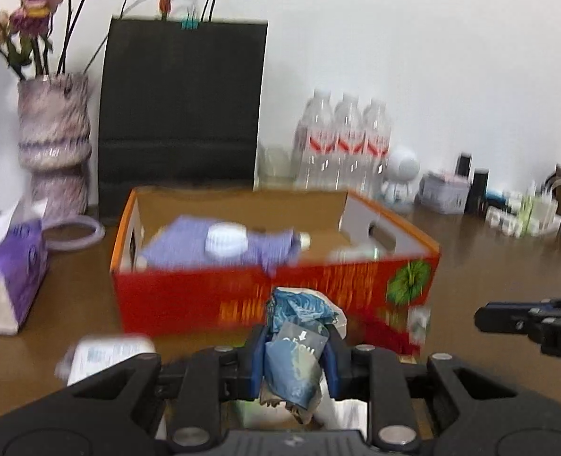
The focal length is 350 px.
Input: distance from camera to pixel <498, 127> in centimeters?
Output: 83.3 centimeters
Input: Please report the distance between the lens and pixel <356, 357>. [centimeters]
Output: 10.2 centimeters
Input: Tell me how far into the scene pixel <559, 56> sits, measured from the camera. [centimeters]
Output: 80.1 centimeters
Input: How far away does pixel <513, 298> sit from the point where this was shot in centimeters?
Output: 41.1 centimeters
Input: What's the camera depth reading for pixel <241, 133> in centimeters?
Output: 54.8 centimeters
Input: Which would the camera see as farther away: pixel <477, 225> or pixel <551, 74>?
Output: pixel <551, 74>
Input: How far is it from pixel <356, 357> over to pixel <551, 74> in centimeters?
Output: 124.0 centimeters
